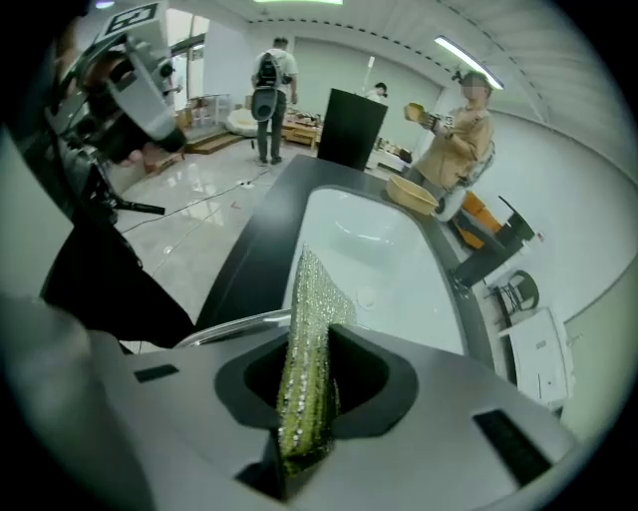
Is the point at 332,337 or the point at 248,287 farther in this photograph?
the point at 248,287

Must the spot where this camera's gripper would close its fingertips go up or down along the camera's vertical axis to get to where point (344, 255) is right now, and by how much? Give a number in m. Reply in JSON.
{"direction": "up", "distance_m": 0.042}

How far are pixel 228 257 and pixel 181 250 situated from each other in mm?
1252

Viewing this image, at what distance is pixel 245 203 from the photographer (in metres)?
1.433

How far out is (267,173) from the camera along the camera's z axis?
6.251ft

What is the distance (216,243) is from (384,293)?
1.235 meters

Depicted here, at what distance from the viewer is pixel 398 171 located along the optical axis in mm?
3268

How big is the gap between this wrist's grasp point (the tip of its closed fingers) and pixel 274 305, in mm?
62

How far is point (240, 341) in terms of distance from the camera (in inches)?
2.67

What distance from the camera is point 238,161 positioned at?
2.022 m

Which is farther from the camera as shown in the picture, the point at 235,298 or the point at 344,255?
the point at 344,255

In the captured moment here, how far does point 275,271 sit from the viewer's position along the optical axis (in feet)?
0.585

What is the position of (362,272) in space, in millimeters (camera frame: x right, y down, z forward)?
(116, 59, 394)

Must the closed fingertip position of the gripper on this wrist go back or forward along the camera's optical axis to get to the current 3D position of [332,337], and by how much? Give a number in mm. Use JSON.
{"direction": "back", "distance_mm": 20}

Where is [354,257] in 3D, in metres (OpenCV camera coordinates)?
(0.097, 0.019, 0.409)

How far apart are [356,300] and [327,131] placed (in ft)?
3.229

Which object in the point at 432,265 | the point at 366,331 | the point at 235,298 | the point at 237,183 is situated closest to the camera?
the point at 366,331

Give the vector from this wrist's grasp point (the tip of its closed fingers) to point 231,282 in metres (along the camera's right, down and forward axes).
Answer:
(-0.093, -0.016, 0.049)

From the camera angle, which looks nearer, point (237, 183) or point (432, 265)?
point (432, 265)

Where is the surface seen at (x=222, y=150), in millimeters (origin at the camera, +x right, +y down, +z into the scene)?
(-1844, -1922, 2243)

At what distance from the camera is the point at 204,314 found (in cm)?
12.6

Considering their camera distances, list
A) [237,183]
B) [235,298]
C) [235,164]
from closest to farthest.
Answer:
[235,298], [237,183], [235,164]

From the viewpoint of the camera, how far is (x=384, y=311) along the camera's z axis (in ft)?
1.081

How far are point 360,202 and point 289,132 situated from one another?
3587mm

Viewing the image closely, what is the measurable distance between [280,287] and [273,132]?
2.488m

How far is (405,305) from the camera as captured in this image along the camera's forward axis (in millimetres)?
306

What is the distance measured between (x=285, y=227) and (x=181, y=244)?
1.314 m
